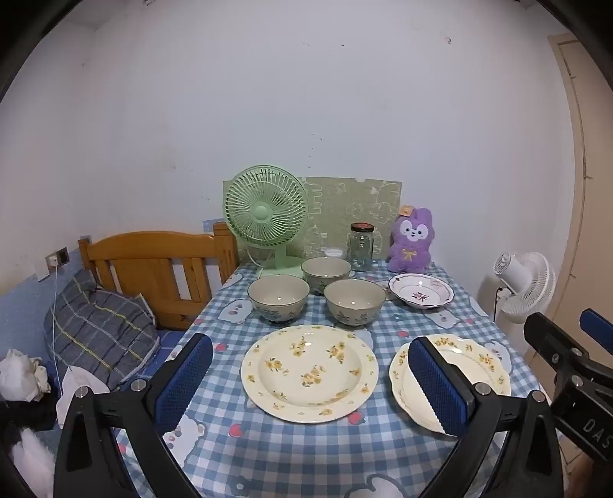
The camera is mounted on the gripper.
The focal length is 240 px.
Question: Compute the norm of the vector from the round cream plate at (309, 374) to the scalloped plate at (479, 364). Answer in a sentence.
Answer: It comes to 30.2 centimeters.

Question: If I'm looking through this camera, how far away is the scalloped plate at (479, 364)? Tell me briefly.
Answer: About 30.9 centimeters from the camera.

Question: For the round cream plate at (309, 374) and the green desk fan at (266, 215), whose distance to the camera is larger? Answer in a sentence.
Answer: The green desk fan is further.

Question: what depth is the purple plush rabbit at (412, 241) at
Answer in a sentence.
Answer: I'd say 66.6 centimeters.

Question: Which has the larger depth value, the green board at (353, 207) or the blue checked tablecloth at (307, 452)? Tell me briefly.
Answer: The green board, I'd say.

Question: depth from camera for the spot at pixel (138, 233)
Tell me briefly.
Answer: About 77.8 centimeters.

